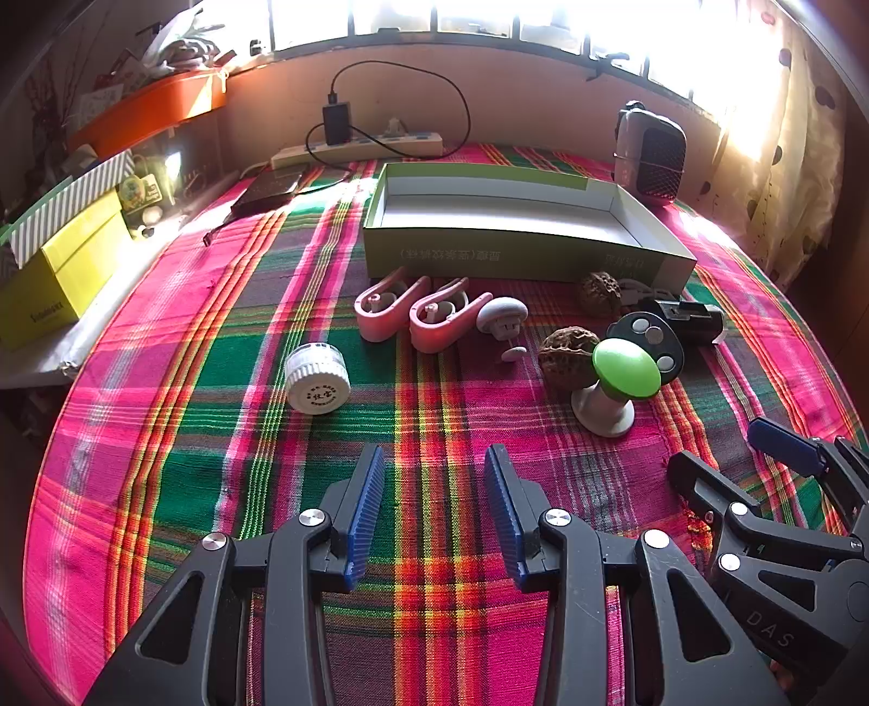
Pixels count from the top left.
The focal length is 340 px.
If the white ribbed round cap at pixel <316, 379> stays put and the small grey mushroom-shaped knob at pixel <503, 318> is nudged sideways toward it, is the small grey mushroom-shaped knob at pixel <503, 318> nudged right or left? Left
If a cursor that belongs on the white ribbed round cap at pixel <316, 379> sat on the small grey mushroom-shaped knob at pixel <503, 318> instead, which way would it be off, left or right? Right
